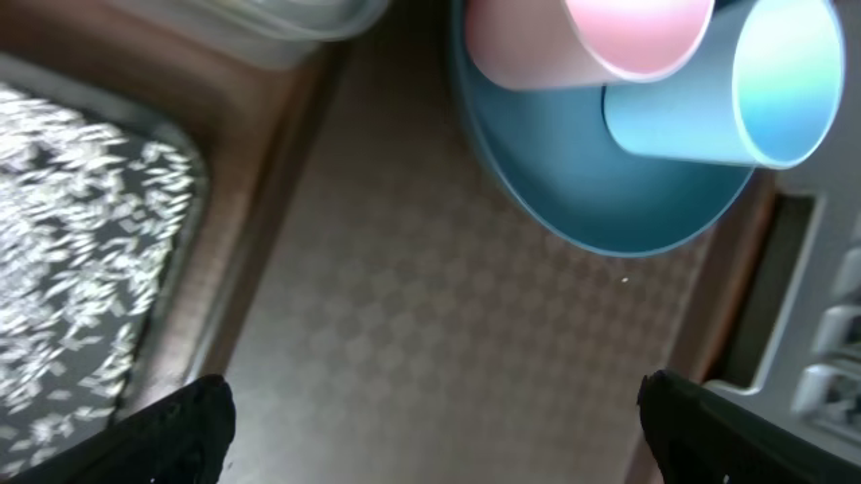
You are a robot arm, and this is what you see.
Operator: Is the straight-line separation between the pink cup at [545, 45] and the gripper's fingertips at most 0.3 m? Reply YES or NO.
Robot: YES
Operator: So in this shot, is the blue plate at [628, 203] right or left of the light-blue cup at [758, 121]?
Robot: left
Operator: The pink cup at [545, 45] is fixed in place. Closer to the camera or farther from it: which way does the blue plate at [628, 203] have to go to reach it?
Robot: closer
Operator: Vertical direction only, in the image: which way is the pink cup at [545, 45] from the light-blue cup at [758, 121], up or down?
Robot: up
